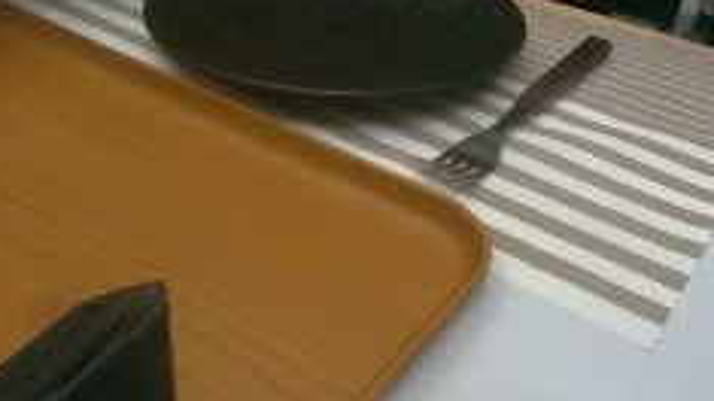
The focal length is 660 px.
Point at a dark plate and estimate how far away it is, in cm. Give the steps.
Location: (326, 19)
Edge pixels: (147, 21), (524, 21)
Span in pixels = 524 - 147 = 377 px
Real span ≈ 20.5 cm
Depth = focal length · real span / span in pixels = 660 · 20.5 / 377 = 35.9 cm
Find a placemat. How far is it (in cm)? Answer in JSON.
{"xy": [603, 198], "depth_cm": 28.8}
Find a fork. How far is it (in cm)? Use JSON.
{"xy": [472, 156], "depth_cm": 30.3}
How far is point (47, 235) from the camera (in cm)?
24.2
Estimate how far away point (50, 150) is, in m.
0.281
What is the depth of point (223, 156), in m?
0.287
